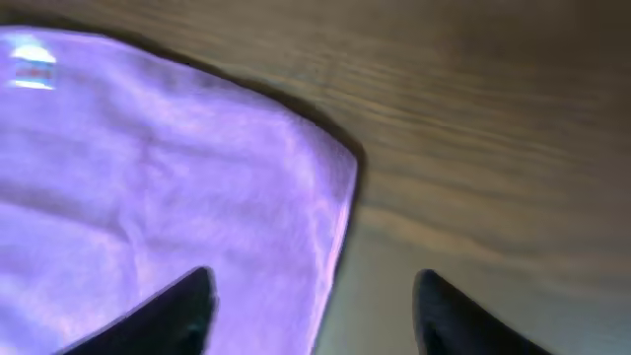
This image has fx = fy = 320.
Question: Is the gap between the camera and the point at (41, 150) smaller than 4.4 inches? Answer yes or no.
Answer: No

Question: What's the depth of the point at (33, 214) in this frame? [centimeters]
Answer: Somewhere near 26 centimeters.

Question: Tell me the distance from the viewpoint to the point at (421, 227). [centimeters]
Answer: Looks like 23 centimeters.

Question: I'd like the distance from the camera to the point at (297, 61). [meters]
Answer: 0.22 meters from the camera.

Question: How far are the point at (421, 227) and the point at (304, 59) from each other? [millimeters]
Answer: Just about 144 millimeters.

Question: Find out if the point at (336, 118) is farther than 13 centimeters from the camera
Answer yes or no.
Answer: Yes

